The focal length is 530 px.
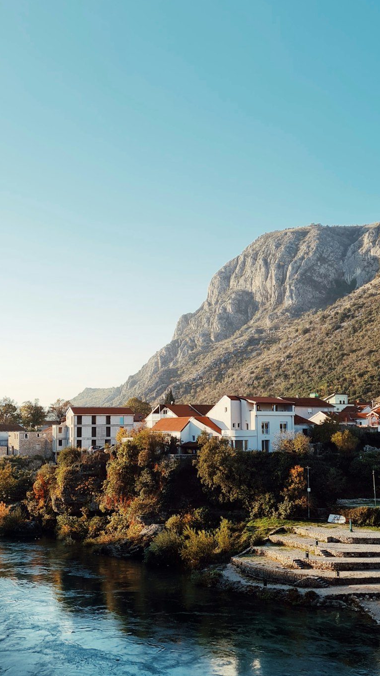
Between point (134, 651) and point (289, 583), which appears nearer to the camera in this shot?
point (134, 651)

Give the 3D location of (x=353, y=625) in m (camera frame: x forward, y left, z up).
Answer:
(23.75, -7.61, -13.47)

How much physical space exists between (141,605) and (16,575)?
1038 cm

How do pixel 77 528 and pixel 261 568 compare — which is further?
pixel 77 528

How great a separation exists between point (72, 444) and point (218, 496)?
30.5 m

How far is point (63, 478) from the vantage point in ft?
168

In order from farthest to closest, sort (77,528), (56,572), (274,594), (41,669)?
(77,528), (56,572), (274,594), (41,669)

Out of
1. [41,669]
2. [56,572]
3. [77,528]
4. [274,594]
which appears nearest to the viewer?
[41,669]

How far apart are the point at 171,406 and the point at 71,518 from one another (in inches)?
843

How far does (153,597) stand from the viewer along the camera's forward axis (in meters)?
29.3

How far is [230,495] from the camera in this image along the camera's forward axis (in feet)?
143

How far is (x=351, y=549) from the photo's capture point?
32282mm

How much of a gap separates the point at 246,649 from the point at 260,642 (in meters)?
0.96

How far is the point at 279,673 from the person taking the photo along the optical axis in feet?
62.8

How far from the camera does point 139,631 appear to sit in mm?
24001

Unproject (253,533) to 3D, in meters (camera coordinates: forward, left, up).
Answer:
(38.11, -4.69, -14.56)

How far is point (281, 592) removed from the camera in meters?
28.3

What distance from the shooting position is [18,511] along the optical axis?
51061 mm

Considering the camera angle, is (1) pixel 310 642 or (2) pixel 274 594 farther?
(2) pixel 274 594

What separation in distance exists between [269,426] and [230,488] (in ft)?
33.8

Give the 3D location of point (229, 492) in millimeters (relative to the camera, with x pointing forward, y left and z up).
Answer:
(43890, -3307, -13225)

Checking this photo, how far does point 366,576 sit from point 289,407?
26.7m

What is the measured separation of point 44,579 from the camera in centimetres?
3310
